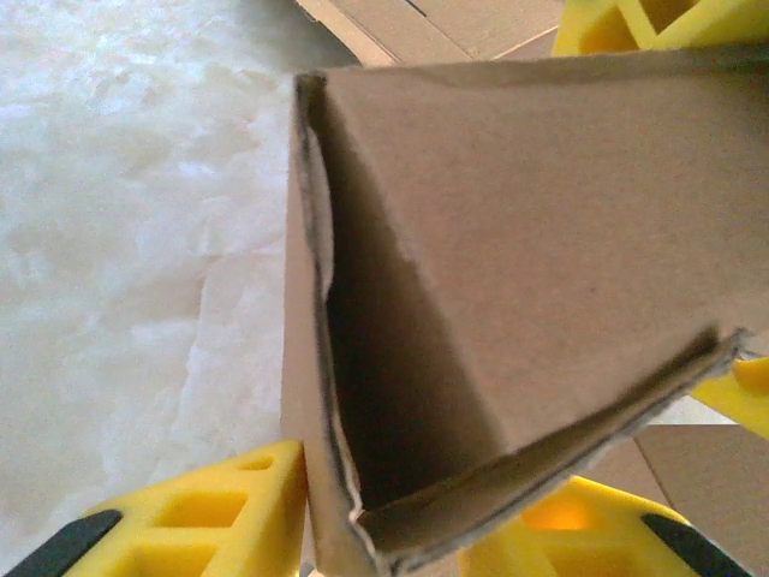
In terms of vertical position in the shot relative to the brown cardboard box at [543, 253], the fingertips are further down.
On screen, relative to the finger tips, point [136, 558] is lower.
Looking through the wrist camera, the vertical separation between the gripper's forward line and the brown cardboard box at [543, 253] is 54 millimetres up.
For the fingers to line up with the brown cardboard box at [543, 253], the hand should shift 17 millimetres to the right.
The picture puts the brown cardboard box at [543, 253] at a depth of 49 millimetres.
